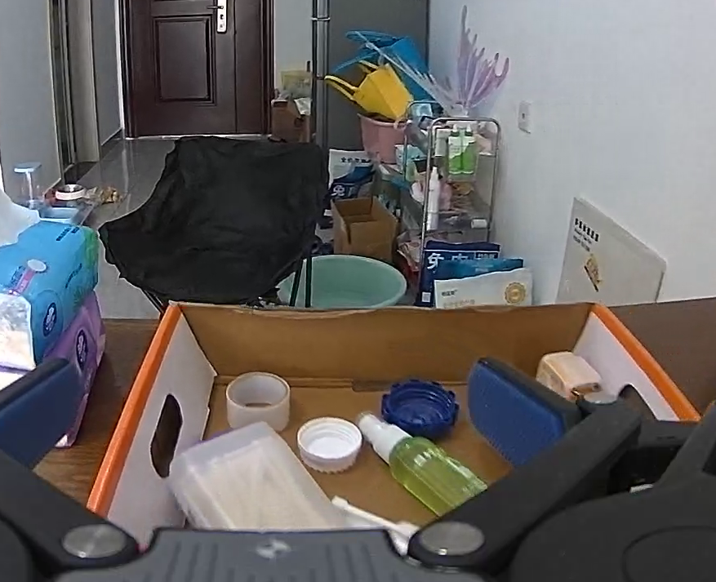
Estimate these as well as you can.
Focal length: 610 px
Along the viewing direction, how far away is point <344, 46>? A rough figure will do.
approximately 2.67 metres
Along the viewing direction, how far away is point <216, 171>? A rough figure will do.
approximately 1.63 metres
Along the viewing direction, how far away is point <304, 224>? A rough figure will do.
approximately 1.52 metres
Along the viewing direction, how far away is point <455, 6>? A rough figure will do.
approximately 2.28 metres
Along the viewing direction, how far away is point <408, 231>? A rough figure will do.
approximately 2.16 metres
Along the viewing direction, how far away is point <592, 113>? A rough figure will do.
approximately 1.36 metres
